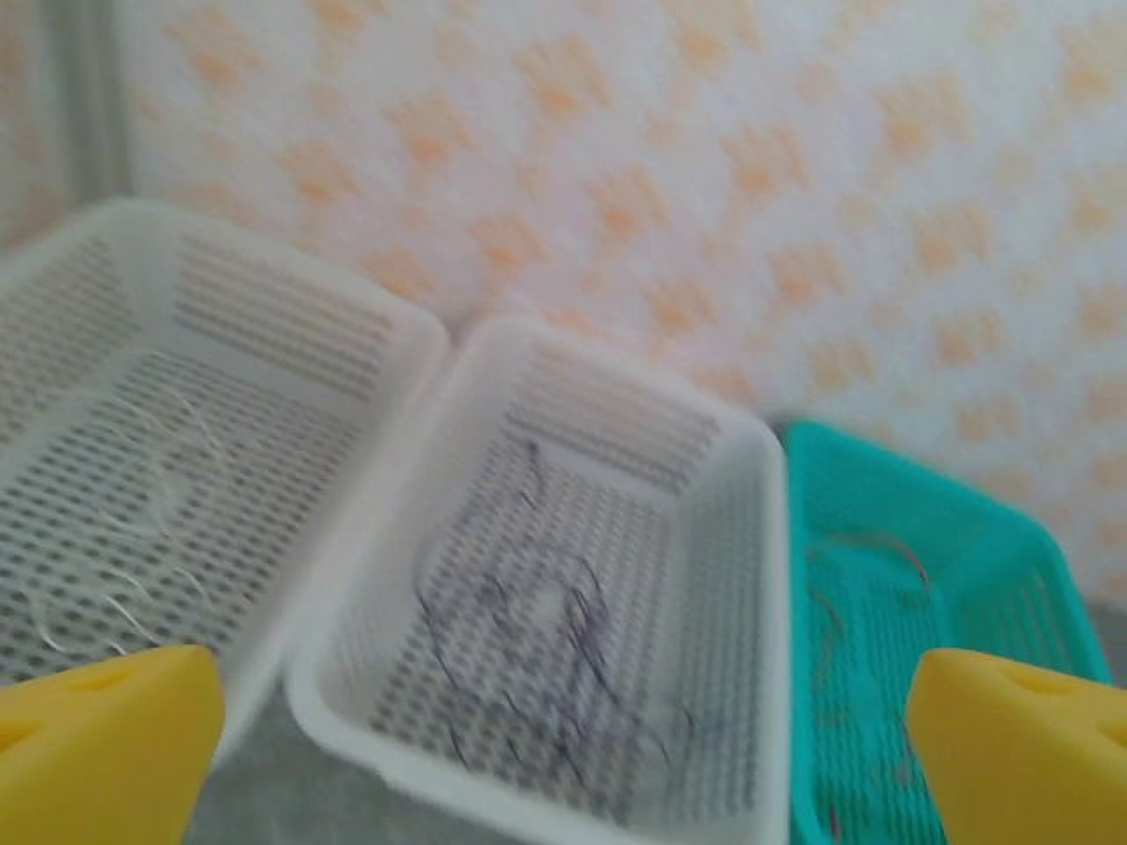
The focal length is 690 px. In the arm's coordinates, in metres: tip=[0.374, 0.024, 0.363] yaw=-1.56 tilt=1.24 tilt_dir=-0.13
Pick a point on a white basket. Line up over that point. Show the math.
White basket: at (550, 643)
Where the gripper would land: below the image
Error right in the image ≈ 0.119 m
Error up in the image ≈ 0.184 m
Image right, in the arm's axes = (cos(yaw), sin(yaw)) = (cos(-1.56), sin(-1.56)) = (0.011, -1.000)
Image up, in the arm's axes = (-sin(yaw), cos(yaw)) = (1.000, 0.011)
Move = error right × image right + error up × image up = 0.119 × (0.011, -1.000) + 0.184 × (1.000, 0.011) = (0.185, -0.117) m
New position = tip + move = (0.374, 0.024) + (0.185, -0.117) = (0.559, -0.093) m
Distance to move = √(0.185² + (-0.117)²) = 0.219 m
Lined up before the move (within 0.02 m)? 0.219 ≥ 0.02, so no
